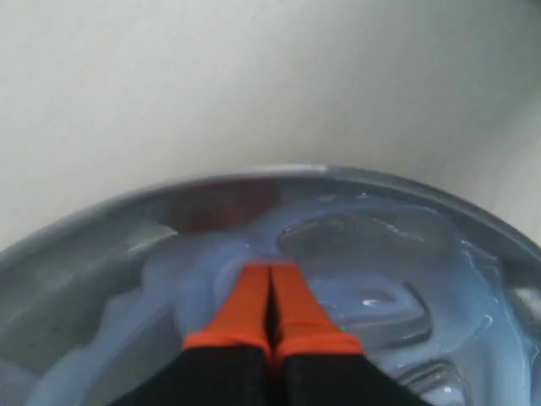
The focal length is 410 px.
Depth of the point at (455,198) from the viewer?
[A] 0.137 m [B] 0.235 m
[A]
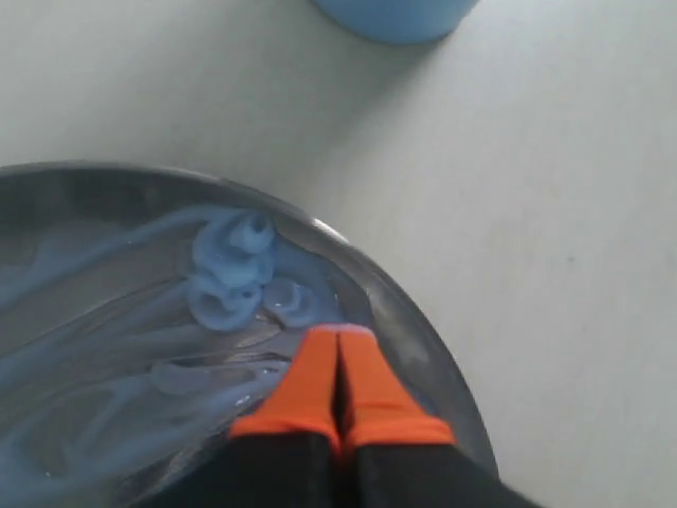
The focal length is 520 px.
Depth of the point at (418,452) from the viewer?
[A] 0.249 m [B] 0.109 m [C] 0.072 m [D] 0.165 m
[C]
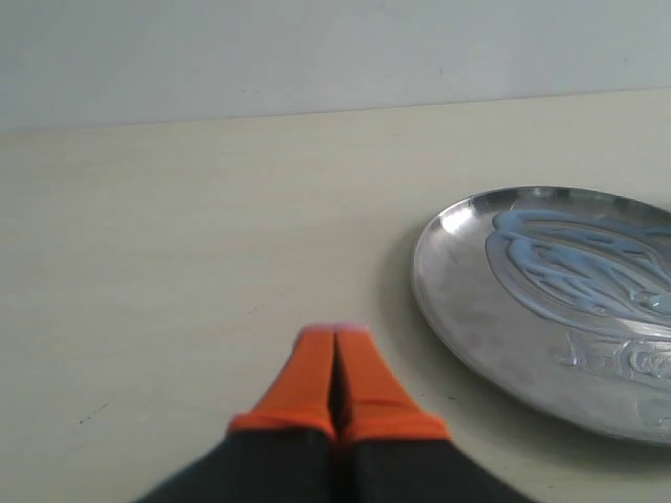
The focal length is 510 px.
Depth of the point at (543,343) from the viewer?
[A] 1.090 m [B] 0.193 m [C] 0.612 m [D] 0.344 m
[D]
